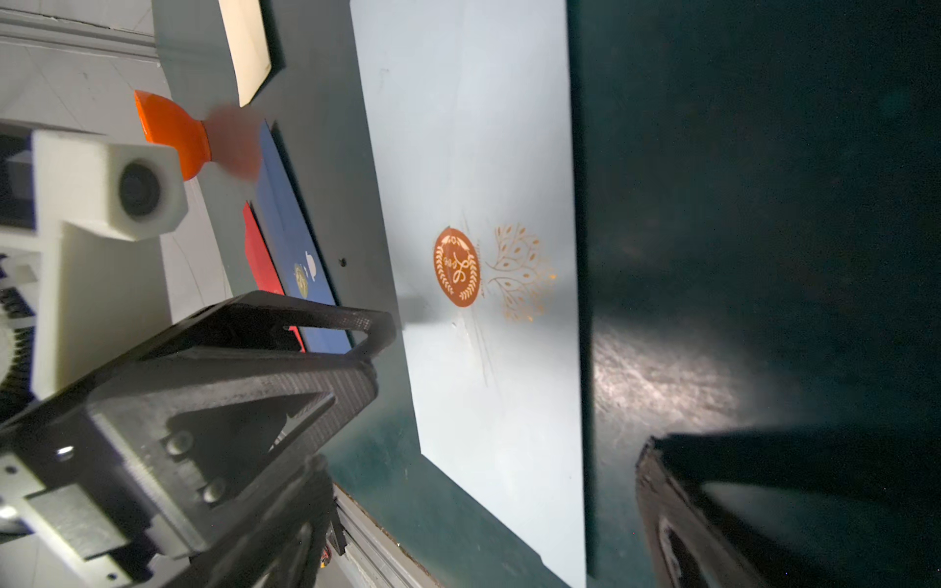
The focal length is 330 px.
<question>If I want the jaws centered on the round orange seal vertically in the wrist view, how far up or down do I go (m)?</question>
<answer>up: 0.039</answer>
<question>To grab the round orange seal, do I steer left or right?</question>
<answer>left</answer>
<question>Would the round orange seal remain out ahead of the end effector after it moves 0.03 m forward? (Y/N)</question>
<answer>Y</answer>
